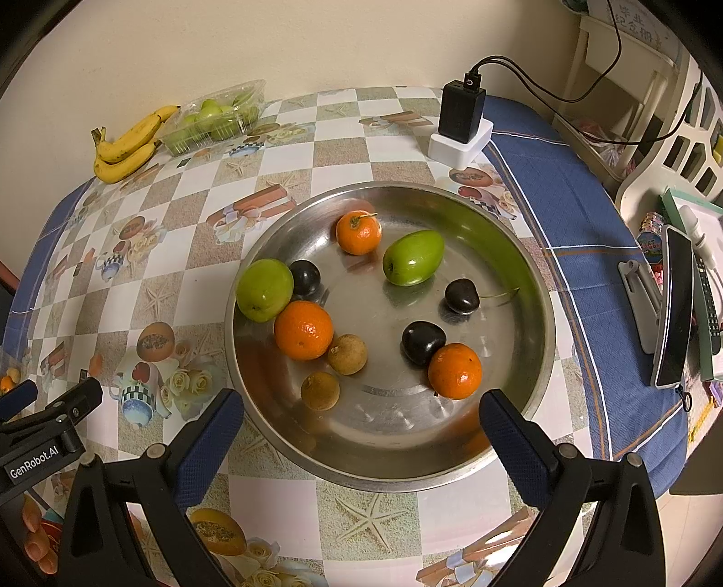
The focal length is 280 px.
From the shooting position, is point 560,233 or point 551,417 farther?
point 560,233

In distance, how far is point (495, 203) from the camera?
266 millimetres

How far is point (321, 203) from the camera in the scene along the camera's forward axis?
0.759ft

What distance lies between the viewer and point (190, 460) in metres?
0.06

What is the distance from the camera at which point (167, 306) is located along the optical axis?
22.8 cm

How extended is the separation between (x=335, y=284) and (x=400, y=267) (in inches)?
2.26

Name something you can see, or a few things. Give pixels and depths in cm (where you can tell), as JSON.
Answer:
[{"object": "stand", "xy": [641, 309]}, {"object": "steel bowl", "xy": [521, 253], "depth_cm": 19.7}]

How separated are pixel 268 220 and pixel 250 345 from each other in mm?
138

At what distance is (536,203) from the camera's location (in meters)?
0.27

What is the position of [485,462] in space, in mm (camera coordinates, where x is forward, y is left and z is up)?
(130, -73, -97)

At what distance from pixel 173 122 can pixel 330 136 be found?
31.7 centimetres

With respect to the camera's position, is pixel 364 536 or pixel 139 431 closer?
pixel 364 536

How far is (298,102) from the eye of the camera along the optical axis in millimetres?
404

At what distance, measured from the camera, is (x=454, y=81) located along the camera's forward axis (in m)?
0.23

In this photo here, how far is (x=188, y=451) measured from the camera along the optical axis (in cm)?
5.9

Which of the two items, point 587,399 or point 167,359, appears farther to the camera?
point 167,359

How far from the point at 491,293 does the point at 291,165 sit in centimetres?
26.3

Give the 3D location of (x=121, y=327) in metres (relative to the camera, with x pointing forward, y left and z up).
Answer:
(0.219, 0.260, -0.032)
